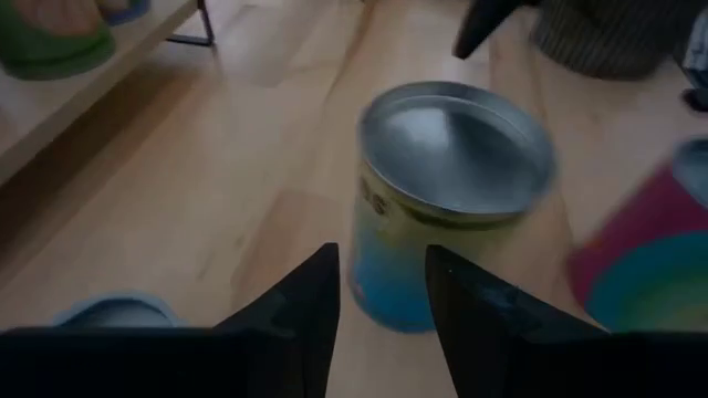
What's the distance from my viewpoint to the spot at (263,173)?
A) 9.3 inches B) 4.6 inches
A)
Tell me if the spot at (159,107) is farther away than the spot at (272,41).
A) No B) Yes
A)
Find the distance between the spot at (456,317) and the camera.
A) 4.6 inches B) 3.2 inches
B)
